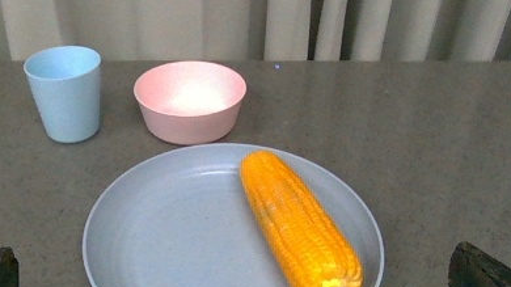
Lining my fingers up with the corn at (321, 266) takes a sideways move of 79 millimeters right.
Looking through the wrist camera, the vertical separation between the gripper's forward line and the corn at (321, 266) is 173 millimeters down.
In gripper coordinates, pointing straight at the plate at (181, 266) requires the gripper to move down.
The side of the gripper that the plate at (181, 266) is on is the left.
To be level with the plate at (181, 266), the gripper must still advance 221 millimeters.
